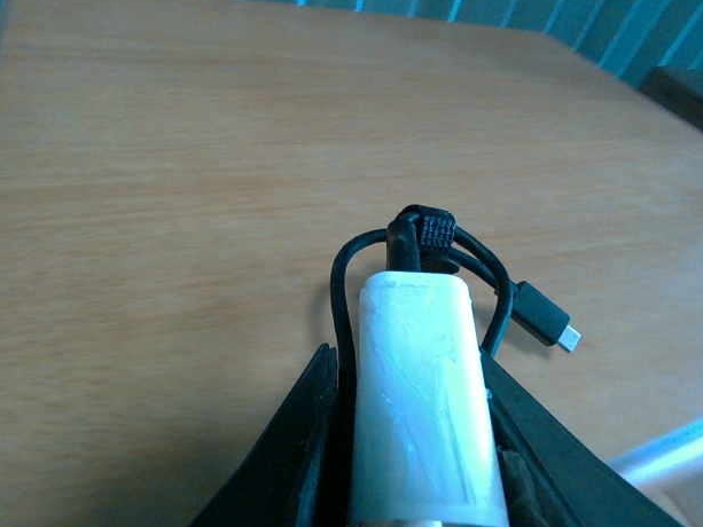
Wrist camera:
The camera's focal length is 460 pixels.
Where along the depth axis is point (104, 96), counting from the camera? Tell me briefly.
Close to 23.1cm.
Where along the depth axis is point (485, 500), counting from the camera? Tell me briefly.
Close to 6.2cm.
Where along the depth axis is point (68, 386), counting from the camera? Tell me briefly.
Close to 11.9cm.
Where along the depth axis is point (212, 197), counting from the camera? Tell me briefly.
Close to 18.7cm.
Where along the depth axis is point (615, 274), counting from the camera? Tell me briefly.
Close to 20.5cm.
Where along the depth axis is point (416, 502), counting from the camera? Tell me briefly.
Close to 6.1cm.
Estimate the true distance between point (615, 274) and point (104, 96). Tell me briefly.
They're about 26.0cm apart.
